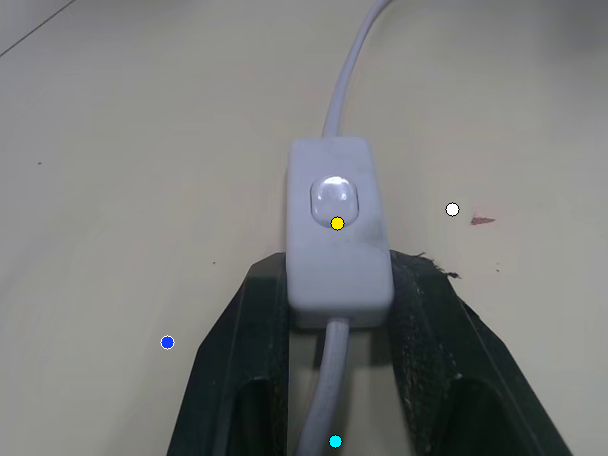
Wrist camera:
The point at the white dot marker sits 111 mm from the camera.
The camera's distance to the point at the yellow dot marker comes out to 83 mm.
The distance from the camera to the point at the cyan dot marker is 81 mm.
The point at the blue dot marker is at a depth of 96 mm.
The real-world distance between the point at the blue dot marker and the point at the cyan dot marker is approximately 48 mm.
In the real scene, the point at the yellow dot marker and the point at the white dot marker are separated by 46 mm, point to point.
